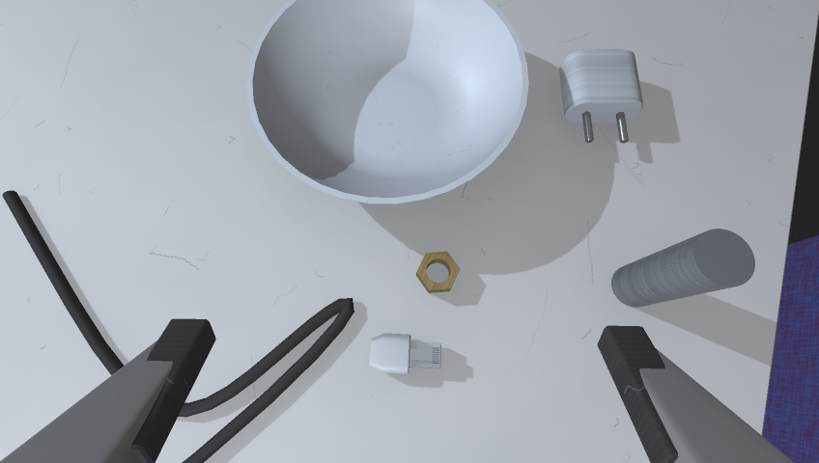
* **fingertips to the bowl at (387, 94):** 0.181 m.
* **lateral gap from the gripper to the nut:** Right 0.019 m.
* **the cylinder L-R distance from jaws:** Right 0.106 m.
* **claw tip to the plug at (403, 354) distance:** 0.101 m.
* **measured depth of the charger at (601, 89):** 0.223 m.
